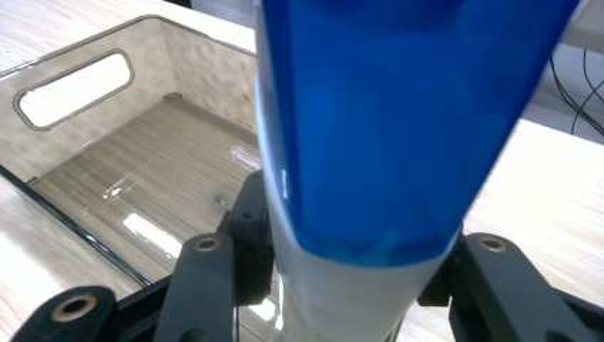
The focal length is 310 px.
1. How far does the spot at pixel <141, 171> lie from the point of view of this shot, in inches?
around 9.6 in
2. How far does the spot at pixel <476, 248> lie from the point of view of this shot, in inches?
around 2.7 in
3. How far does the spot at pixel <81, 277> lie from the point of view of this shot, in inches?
around 7.4 in
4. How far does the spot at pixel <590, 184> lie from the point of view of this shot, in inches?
around 10.4 in
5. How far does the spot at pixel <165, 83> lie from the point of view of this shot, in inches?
around 11.5 in
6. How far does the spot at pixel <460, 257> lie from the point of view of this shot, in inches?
around 2.8 in
